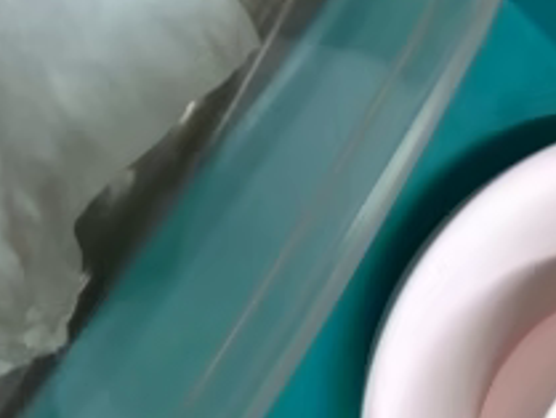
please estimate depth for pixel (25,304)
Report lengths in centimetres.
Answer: approximately 22.1 centimetres
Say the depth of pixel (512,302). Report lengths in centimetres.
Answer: approximately 28.8 centimetres
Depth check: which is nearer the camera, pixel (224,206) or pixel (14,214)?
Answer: pixel (14,214)
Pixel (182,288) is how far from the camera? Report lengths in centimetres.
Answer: approximately 24.6 centimetres
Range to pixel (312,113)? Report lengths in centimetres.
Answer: approximately 24.6 centimetres
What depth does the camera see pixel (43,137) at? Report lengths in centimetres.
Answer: approximately 22.0 centimetres
